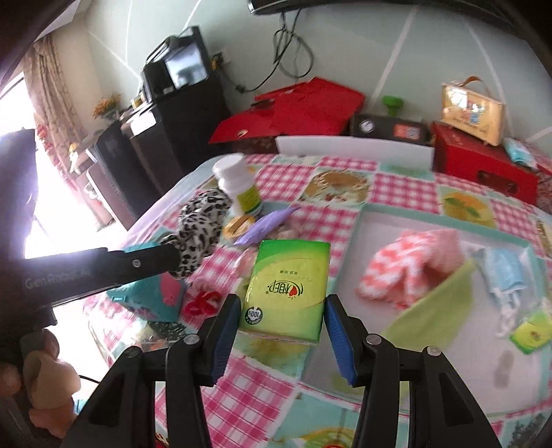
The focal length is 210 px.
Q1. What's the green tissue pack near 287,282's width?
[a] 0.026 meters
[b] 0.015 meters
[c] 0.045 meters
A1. c

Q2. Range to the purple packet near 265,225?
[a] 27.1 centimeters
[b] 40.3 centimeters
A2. a

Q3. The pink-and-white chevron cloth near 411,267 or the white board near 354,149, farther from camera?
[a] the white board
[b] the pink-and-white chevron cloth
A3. a

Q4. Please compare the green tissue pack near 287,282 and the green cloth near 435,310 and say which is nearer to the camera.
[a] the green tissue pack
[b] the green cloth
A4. a

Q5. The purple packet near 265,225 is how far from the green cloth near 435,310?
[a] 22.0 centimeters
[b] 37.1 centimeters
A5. a

